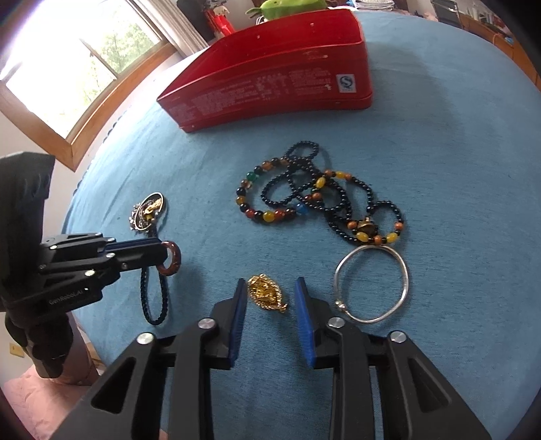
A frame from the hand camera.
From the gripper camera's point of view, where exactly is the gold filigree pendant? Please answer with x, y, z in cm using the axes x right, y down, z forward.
(-0.3, 3.9, 12.9)
